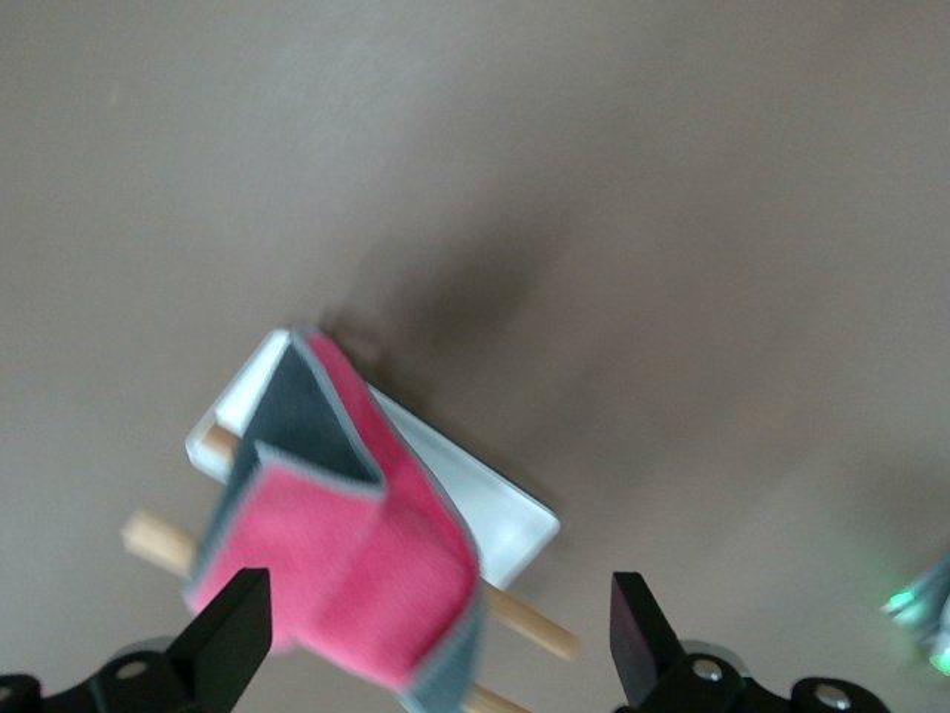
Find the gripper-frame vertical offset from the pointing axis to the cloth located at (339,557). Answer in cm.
3.4 centimeters down

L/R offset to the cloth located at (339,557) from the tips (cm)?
5.3 centimeters left

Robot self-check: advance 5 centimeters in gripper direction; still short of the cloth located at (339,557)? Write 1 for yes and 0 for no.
1

